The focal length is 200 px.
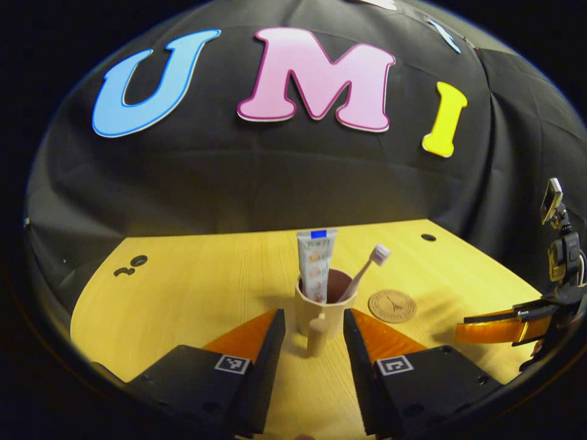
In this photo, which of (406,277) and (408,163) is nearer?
(406,277)

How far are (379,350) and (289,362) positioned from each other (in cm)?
18.3

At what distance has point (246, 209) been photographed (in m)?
0.48

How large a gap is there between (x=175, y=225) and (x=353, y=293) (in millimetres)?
475

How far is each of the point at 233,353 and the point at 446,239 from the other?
0.66 m

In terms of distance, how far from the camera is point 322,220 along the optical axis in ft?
1.78

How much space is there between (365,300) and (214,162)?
433 millimetres

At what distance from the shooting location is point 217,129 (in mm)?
348

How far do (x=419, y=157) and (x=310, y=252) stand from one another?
497 mm

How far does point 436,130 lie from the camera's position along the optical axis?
415mm

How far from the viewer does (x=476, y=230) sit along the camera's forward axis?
1.999 ft

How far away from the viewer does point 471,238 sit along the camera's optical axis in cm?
63.7

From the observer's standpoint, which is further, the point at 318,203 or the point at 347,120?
the point at 318,203

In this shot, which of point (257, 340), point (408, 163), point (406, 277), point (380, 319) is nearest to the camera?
point (257, 340)

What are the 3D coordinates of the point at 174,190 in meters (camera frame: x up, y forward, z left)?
(0.081, 0.402, 0.286)

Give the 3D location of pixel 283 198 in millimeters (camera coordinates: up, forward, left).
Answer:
(61, 481, 25)

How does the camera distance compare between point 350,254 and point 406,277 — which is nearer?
point 406,277

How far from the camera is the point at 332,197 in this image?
1.655 ft

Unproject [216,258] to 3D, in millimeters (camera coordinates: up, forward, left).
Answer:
(-96, 409, 175)

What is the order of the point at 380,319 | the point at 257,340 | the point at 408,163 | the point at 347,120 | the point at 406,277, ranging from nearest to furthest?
the point at 257,340 < the point at 380,319 < the point at 406,277 < the point at 347,120 < the point at 408,163

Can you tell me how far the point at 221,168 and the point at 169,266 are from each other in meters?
0.27

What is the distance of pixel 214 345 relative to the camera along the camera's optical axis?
84 mm

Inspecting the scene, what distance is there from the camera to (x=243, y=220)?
50.0 centimetres
